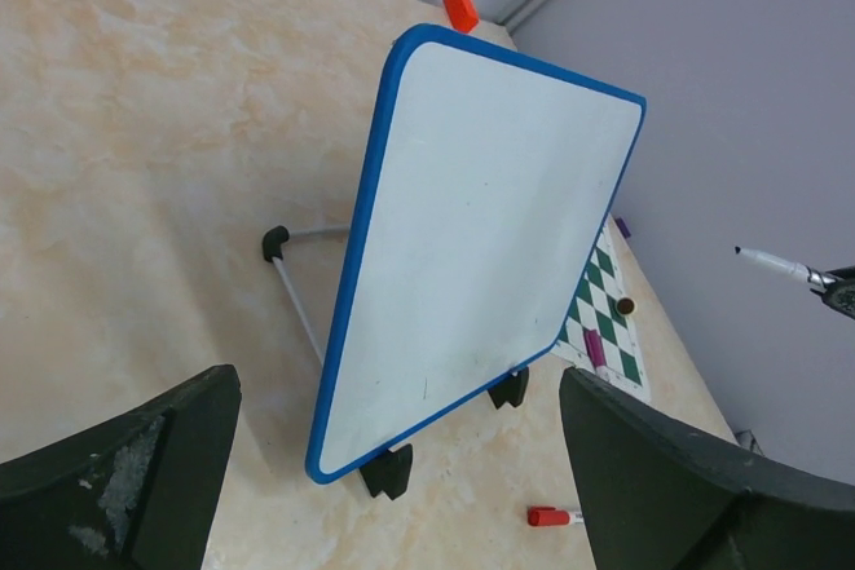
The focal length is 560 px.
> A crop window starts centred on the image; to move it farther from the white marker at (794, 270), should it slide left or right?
left
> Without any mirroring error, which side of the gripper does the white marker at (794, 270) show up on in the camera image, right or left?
right
